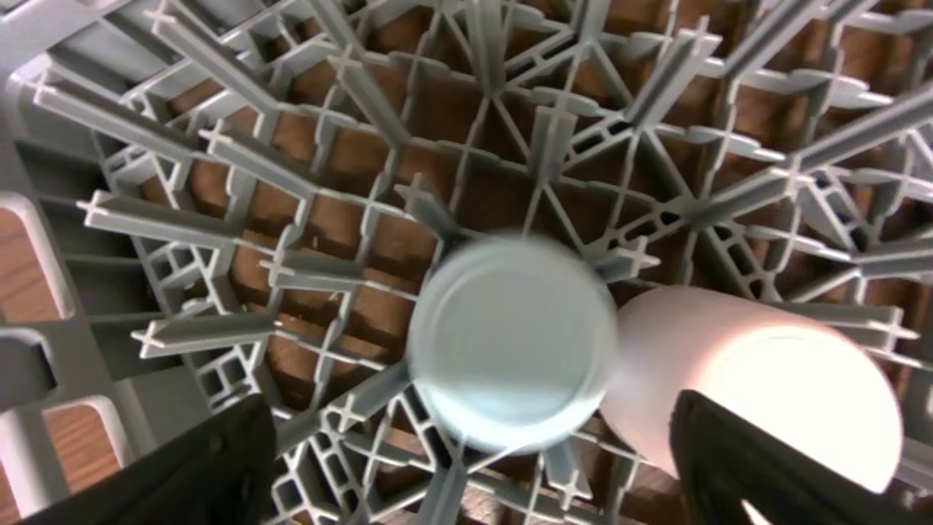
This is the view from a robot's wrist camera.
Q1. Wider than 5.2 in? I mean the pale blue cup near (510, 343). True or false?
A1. False.

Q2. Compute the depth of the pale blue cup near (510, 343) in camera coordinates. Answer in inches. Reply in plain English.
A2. The range from the camera to the pale blue cup near (510, 343) is 5.3 in.

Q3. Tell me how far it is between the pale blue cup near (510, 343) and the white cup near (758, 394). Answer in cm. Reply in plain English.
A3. The vector from the pale blue cup near (510, 343) to the white cup near (758, 394) has a length of 6.5 cm.

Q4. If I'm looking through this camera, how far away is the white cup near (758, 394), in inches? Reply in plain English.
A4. The z-distance from the camera to the white cup near (758, 394) is 4.8 in.

